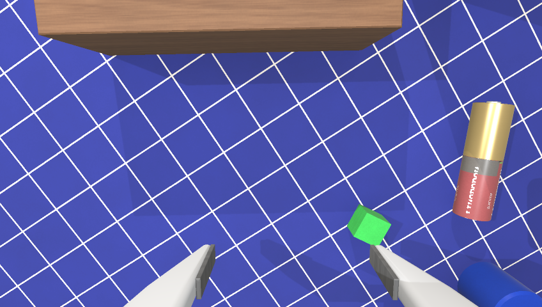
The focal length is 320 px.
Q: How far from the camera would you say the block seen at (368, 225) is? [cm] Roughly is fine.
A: About 19 cm from the camera.
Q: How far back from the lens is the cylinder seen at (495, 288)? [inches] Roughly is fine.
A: Approximately 7 in.
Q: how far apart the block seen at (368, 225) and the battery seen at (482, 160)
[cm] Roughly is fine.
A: Looks like 8 cm.
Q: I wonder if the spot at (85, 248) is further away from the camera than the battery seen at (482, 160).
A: yes
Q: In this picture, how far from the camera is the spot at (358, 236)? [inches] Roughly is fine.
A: 8 in, roughly.
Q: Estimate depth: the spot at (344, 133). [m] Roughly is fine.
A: The camera is 0.20 m from the spot at (344, 133).
